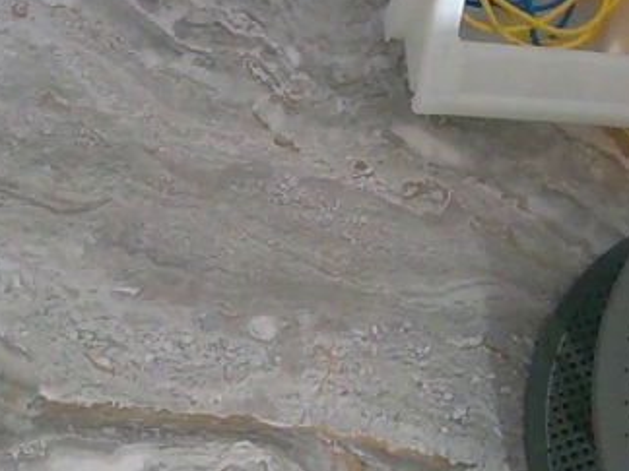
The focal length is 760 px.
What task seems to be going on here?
No clear task can be made out, as nothing is being held or moved in view.
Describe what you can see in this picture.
A grey marble-patterned surface with part of a white plastic container holding yellow and blue cables at the top right, and a dark green rounded object with small holes at the lower right.
Find which of the point at column 138, row 86 and the point at column 614, row 423 lies farther from the camera.
the point at column 138, row 86
Is the point at column 249, row 223 in excess of 10 centimeters from the lens? True or false?
true
Please compute the straight-line distance between the point at column 379, row 212 and the spot near column 548, row 84. Measure in cm.
8.4 centimeters
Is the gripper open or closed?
Can't tell, no gripper is clearly visible
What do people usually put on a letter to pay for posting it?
A postage stamp
What's the range from the camera to the spot near column 548, row 84 (cm)?
32.3 centimeters
